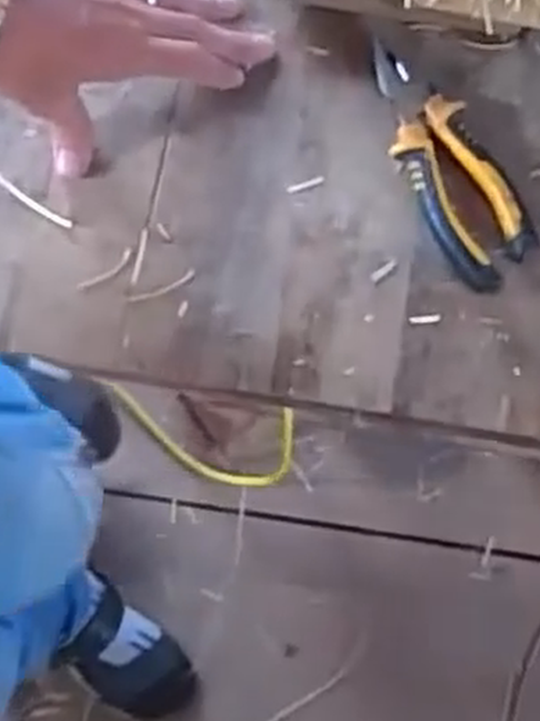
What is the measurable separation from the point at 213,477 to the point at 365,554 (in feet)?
0.727

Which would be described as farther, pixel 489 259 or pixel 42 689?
pixel 42 689

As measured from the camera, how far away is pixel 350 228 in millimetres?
587

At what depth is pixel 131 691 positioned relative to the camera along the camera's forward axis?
131.4cm

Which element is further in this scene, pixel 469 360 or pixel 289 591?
pixel 289 591

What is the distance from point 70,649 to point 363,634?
0.362m

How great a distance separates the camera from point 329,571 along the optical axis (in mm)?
1322

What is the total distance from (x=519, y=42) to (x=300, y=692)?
948 millimetres

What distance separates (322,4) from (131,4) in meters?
0.126

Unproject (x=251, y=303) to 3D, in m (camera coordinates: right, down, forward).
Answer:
(-0.010, -0.034, 0.584)

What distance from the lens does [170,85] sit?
0.603m

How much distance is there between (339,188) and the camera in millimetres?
593

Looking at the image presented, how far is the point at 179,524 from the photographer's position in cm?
135.0

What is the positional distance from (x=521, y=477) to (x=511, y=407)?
731 mm

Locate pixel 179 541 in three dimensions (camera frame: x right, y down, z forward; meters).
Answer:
(-0.113, 0.228, 1.346)

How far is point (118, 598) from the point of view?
1.326 metres

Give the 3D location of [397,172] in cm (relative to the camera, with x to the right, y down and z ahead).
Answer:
(7.7, -11.4, 58.9)

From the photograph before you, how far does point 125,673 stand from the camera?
4.309ft

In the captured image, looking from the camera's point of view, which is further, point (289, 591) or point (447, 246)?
point (289, 591)

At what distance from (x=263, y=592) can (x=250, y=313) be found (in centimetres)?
81.0

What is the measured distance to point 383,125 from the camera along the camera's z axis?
59.0cm
